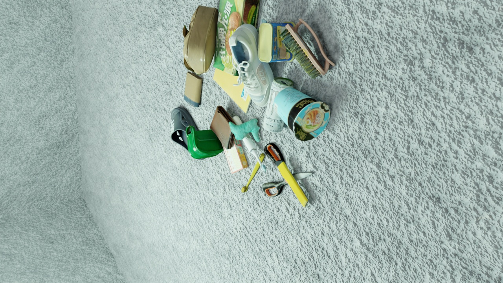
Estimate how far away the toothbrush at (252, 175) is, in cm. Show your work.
Opposite edges: (264, 153), (242, 192)
True size across the view ≈ 14.5 cm
Size in the image = √((264 − 242)² + (192 − 153)²) = 45 px
Focal length ≈ 360 px
Depth = focal length × true size ÷ size in the image = 360 × 14.5 ÷ 45 = 116.0 cm
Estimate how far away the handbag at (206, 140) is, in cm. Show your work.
Opposite edges: (187, 147), (222, 147)
True size across the view ≈ 12.5 cm
Size in the image = 222 − 187 = 35 px
Depth = focal length × true size ÷ size in the image = 360 × 12.5 ÷ 35 = 128.6 cm
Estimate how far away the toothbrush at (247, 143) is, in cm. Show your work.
Opposite edges: (233, 116), (265, 171)
True size across the view ≈ 20.0 cm
Size in the image = √((265 − 233)² + (171 − 116)²) = 64 px
Depth = focal length × true size ÷ size in the image = 360 × 20.0 ÷ 64 = 112.5 cm
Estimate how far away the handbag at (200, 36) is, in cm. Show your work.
Opposite edges: (202, 6), (196, 73)
True size across the view ≈ 21.2 cm
Size in the image = √((202 − 196)² + (73 − 6)²) = 67 px
Depth = focal length × true size ÷ size in the image = 360 × 21.2 ÷ 67 = 113.9 cm
